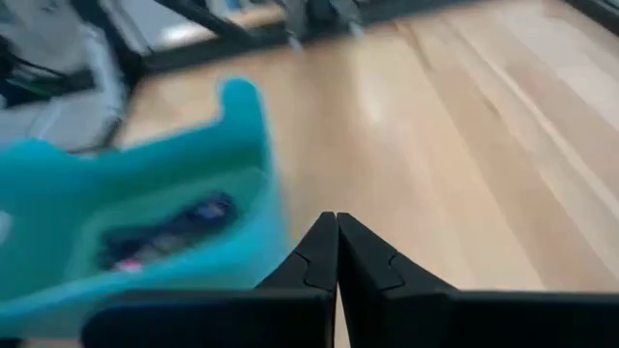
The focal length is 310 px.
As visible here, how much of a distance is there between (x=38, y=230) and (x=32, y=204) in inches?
1.08

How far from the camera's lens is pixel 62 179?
340 millimetres

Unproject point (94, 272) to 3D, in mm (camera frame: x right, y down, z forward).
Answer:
(-230, 107, 334)

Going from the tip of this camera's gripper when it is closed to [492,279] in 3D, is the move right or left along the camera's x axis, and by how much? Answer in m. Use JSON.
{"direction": "right", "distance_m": 0.140}

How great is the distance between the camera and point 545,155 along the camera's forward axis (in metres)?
0.316

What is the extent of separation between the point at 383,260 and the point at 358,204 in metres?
0.258

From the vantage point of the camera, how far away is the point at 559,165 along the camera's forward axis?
0.306 m

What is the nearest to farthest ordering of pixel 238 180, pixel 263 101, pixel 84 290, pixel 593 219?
pixel 84 290 < pixel 593 219 < pixel 238 180 < pixel 263 101

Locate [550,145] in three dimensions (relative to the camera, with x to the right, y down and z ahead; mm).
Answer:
(251, -28, 322)

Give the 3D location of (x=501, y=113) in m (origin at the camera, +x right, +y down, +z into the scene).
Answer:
(0.224, -0.069, 0.363)

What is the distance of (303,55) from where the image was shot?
534 mm

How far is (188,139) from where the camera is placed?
0.347 m

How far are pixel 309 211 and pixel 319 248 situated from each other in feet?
0.847

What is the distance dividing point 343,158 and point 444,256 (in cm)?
15.4

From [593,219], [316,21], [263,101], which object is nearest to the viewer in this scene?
[593,219]

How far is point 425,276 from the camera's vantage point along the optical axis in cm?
6.4

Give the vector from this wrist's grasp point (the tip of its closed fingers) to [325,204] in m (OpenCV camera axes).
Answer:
(0.008, 0.015, 0.226)

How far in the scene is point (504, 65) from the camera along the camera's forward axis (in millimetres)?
413

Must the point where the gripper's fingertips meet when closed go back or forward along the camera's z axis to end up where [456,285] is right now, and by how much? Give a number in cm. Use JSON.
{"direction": "forward", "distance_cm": 14.9}

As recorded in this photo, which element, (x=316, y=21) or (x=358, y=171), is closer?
(x=358, y=171)

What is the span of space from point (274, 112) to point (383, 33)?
24.1 cm

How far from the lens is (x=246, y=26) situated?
628 millimetres

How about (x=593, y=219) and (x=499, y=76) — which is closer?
(x=593, y=219)

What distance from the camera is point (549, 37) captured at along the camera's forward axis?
16.89 inches

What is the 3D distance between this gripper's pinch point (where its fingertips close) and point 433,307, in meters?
0.068

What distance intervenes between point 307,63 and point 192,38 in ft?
0.896

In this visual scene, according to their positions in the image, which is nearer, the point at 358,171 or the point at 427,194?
the point at 427,194
